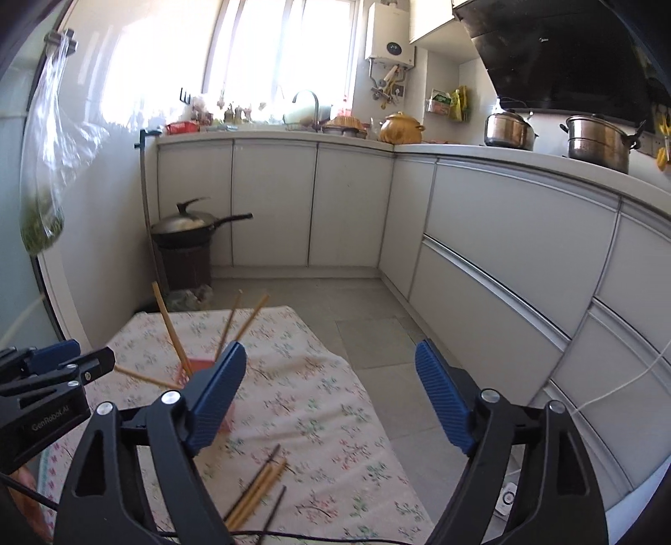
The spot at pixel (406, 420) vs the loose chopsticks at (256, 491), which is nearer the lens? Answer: loose chopsticks at (256, 491)
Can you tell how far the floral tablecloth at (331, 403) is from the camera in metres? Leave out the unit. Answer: 0.424
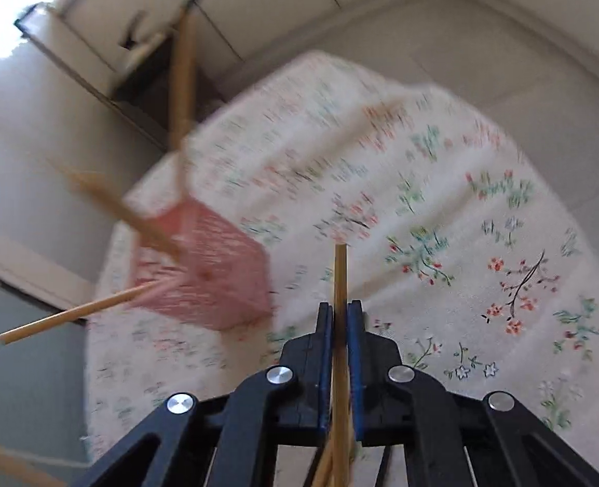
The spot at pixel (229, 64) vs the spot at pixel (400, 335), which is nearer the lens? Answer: spot at pixel (400, 335)
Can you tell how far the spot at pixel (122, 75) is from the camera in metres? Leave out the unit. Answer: 0.716
